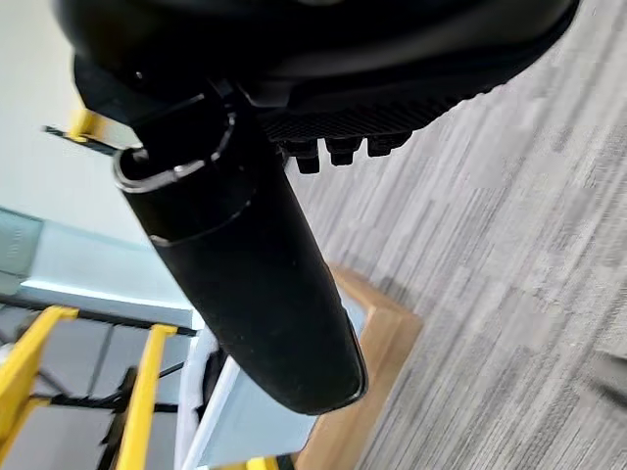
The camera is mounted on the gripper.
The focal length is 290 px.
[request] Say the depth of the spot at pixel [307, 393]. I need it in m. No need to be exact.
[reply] Approximately 0.08 metres.
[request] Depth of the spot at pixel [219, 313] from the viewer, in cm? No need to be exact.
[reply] The spot at pixel [219, 313] sits about 7 centimetres away.
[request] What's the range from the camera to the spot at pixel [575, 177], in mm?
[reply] It's about 606 millimetres away.
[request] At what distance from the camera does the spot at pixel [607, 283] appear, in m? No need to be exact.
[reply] The camera is 0.51 metres from the spot at pixel [607, 283].
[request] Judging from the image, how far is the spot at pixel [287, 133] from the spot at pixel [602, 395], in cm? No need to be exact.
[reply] About 70 centimetres apart.
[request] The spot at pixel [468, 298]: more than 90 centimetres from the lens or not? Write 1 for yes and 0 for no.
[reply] 0
